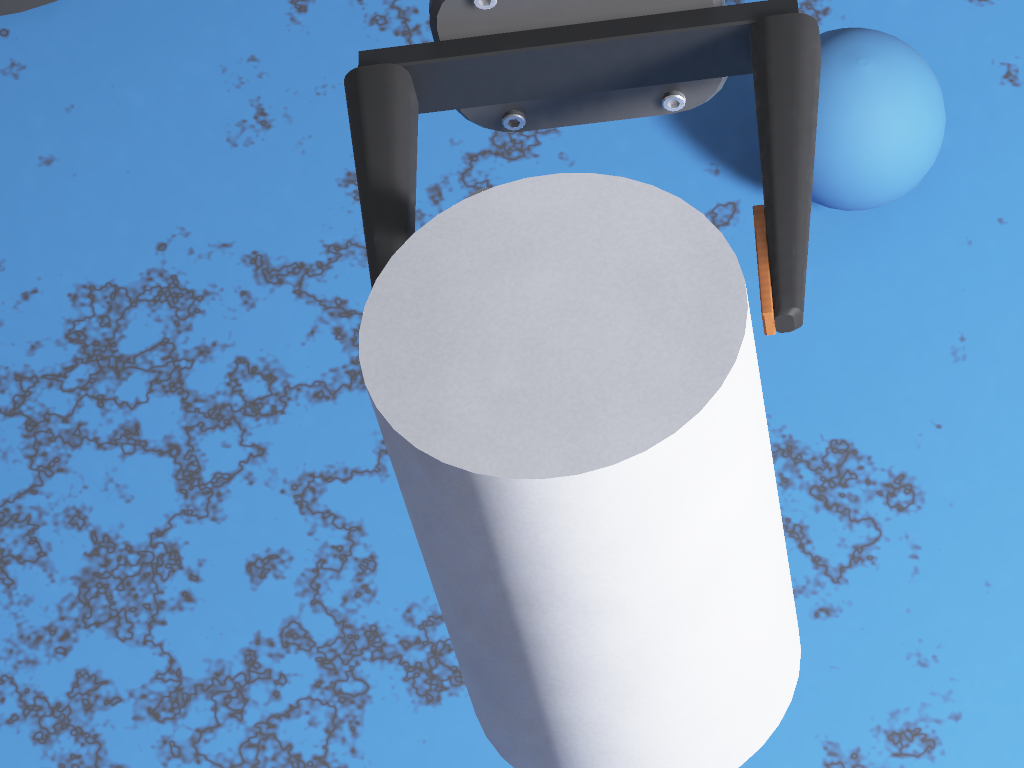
The distance between the lens and the ball @ <873, 120> is 83.4 centimetres.
The distance from the camera to the mug @ <589, 472> is 43.8 centimetres.
From the lens, point <447, 658> is about 79.6 centimetres away.
Seen from the camera, point <239, 88> lies at a depth of 90.2 centimetres.
Of the pair point <762, 765> and point <572, 674>, the one farther out is point <762, 765>.
In the real scene, point <904, 61> and the ball @ <873, 120> are separated by 2.3 centimetres, point to point.
Of point <910, 605> and point <600, 725>, the one farther from the camera is point <910, 605>.
